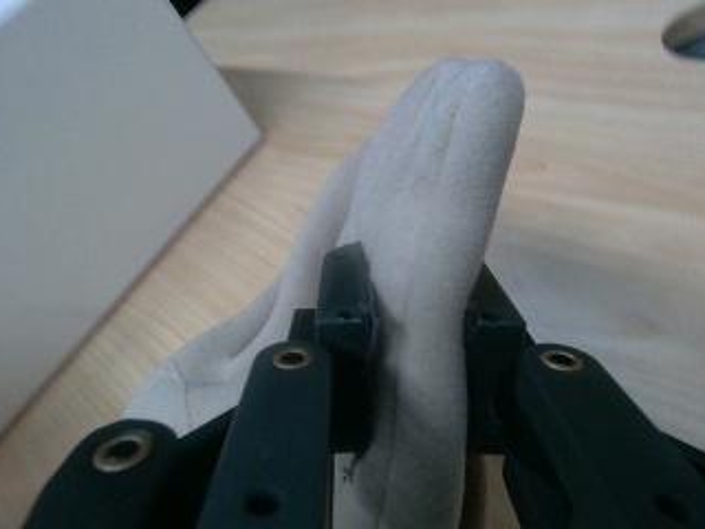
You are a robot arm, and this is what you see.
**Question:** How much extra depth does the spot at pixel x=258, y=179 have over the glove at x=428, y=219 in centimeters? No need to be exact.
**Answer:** Close to 23 cm.

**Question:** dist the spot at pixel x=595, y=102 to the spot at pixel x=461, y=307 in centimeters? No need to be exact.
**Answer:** I'd say 20 cm.

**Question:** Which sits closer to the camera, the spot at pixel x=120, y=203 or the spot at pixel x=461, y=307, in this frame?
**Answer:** I'd say the spot at pixel x=461, y=307.

